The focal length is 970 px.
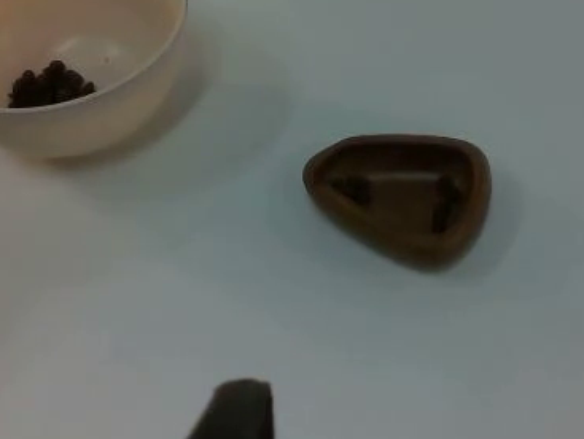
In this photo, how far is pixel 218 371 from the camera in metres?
0.450

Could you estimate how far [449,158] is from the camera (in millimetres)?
496

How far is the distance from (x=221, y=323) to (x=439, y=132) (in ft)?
0.540

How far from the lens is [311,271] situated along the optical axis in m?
0.481

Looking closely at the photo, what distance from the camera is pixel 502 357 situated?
0.440 m

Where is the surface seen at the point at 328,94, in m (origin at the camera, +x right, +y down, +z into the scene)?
(0.021, -0.073, 0.558)

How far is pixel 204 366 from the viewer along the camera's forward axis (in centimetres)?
45.2

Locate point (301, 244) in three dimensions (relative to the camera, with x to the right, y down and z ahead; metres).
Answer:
(0.005, 0.013, 0.492)

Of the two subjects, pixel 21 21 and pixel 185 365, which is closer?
pixel 185 365

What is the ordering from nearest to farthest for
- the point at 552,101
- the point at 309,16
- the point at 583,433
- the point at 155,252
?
the point at 583,433
the point at 155,252
the point at 552,101
the point at 309,16

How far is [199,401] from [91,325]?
7.1cm

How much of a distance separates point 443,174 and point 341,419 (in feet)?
0.470

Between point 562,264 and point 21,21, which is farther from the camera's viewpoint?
point 21,21

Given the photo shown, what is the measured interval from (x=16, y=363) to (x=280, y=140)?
0.182 metres

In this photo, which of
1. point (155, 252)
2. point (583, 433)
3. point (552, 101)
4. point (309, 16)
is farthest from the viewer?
point (309, 16)

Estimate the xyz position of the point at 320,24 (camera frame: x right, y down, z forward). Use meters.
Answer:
(0.018, -0.121, 0.598)

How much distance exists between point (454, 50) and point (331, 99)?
0.271ft

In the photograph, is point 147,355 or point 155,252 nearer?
point 147,355

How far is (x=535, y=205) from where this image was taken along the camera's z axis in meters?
0.493

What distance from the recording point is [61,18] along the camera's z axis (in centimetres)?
58.1

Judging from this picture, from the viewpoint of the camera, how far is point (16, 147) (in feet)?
1.651

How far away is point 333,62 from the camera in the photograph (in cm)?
57.5

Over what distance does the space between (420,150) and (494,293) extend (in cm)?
8.5
